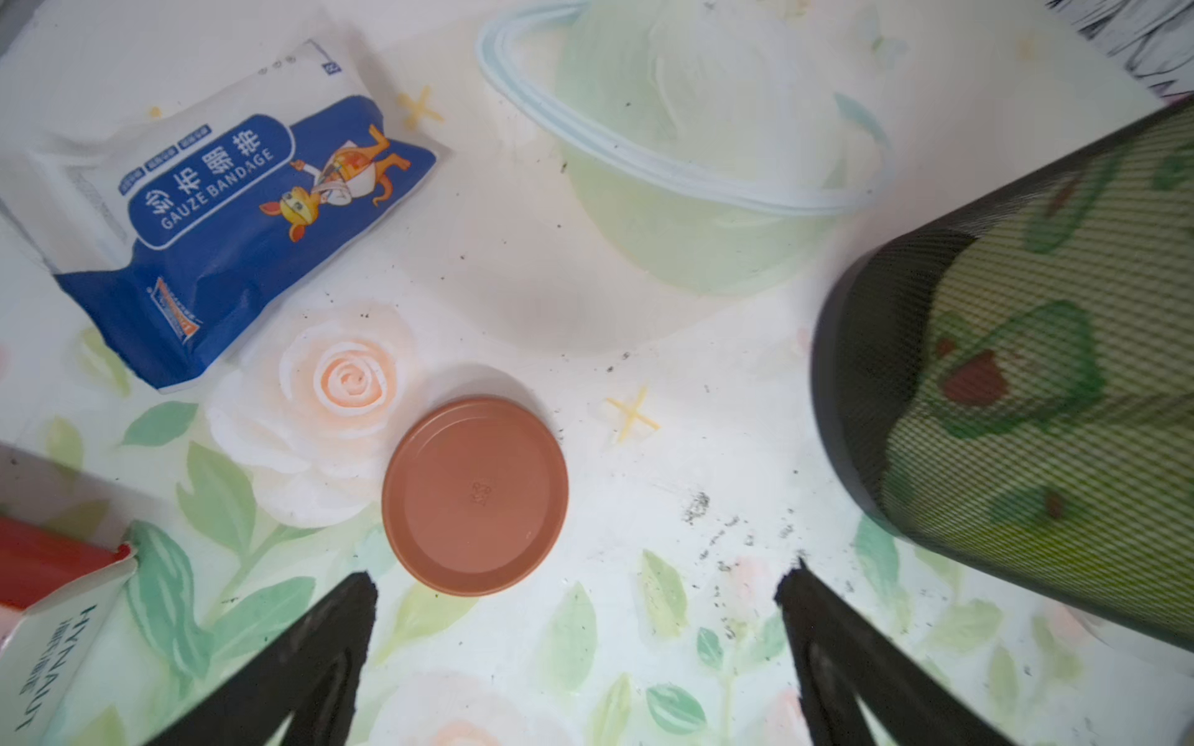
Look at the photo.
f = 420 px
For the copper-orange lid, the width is 8 cm.
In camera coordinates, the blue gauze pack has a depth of 16 cm.
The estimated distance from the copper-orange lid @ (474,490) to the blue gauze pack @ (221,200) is 14 cm.
